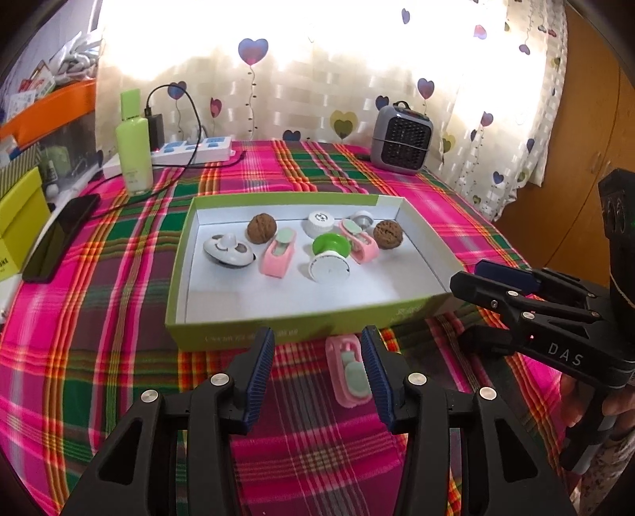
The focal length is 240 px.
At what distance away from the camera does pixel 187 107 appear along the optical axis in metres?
0.400

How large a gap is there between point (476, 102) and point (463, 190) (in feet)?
1.264

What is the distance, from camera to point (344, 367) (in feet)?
0.454

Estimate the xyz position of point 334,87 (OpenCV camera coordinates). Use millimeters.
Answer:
(41, -422, 451)

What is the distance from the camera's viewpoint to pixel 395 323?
0.181m

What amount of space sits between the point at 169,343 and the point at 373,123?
2.002 ft

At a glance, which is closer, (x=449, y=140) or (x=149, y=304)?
(x=149, y=304)

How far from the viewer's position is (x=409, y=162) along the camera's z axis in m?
0.418

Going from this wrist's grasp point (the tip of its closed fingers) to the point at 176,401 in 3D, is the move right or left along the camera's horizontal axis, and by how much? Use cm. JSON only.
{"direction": "left", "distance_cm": 4.9}

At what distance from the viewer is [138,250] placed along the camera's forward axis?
197 mm

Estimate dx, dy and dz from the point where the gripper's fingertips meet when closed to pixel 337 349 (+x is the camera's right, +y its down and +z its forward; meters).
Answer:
(0.013, 0.015, 0.015)

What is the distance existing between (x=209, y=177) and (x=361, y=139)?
0.403 metres

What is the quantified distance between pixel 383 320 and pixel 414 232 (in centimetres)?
14.0

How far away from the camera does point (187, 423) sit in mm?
61

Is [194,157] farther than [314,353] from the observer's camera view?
Yes

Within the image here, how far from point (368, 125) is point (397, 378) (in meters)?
0.604

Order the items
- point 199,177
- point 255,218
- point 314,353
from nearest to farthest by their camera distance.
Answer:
point 314,353
point 255,218
point 199,177

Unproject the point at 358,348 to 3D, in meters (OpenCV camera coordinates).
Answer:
(0.026, 0.049, 0.147)

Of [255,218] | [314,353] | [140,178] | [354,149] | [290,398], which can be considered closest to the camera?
[290,398]

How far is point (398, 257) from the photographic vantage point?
0.247 metres

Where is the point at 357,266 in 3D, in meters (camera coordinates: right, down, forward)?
(0.038, -0.003, 0.228)

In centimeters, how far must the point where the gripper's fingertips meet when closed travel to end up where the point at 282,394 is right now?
4.8

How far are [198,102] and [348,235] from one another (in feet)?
1.547

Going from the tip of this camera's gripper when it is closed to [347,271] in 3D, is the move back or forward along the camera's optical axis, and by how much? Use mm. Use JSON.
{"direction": "forward", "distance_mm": 60}

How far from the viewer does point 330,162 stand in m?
0.415

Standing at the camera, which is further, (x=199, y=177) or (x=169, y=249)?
(x=199, y=177)

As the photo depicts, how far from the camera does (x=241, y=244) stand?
198mm
